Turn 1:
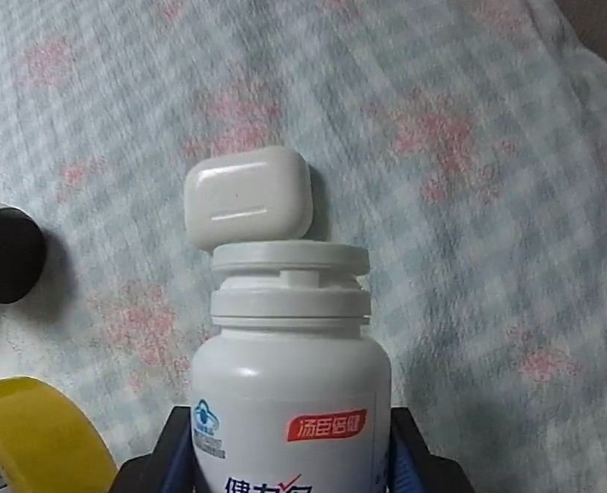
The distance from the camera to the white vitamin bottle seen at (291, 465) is 7.7 centimetres.
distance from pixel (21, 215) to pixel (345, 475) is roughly 19.8 centimetres
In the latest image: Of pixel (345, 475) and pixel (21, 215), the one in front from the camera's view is pixel (345, 475).
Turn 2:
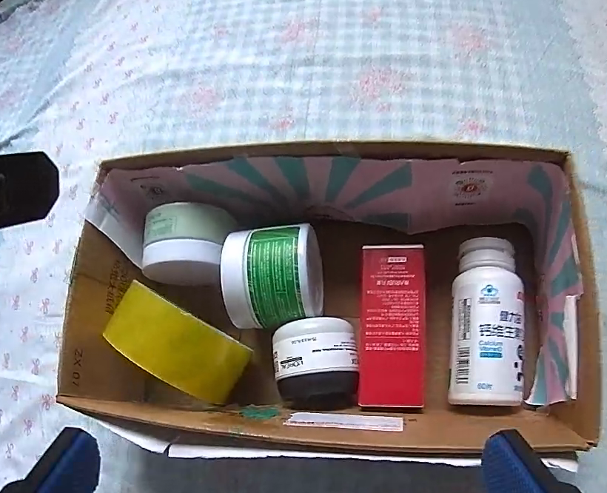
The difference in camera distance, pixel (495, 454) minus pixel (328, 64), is -27.5 centimetres.
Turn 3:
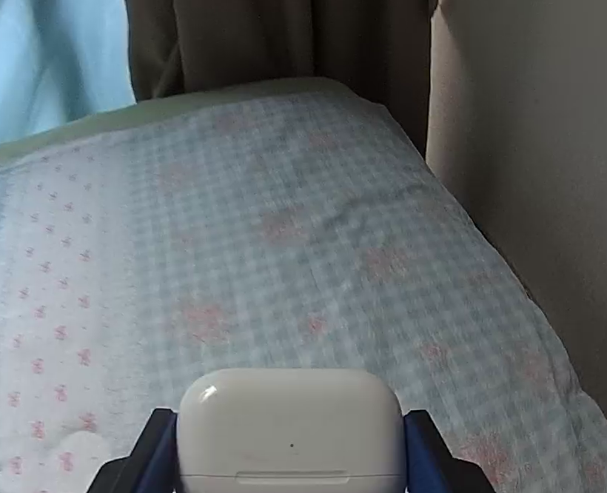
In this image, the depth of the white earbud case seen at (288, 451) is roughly 9.0 centimetres.
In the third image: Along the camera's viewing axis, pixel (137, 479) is 7.6 centimetres out.
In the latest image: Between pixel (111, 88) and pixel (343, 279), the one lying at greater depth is pixel (111, 88).
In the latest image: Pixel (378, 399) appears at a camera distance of 9.9 centimetres.
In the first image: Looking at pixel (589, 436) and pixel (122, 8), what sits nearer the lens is pixel (589, 436).
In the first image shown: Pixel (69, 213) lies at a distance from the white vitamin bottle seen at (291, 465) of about 18.8 centimetres.
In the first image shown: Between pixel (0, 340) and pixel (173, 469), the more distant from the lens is pixel (0, 340).
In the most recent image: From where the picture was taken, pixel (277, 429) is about 9.3 centimetres away.
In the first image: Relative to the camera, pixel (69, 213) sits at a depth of 21.1 centimetres.
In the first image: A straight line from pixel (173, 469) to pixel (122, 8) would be 25.0 centimetres long.
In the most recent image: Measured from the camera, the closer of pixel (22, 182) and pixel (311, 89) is pixel (22, 182).
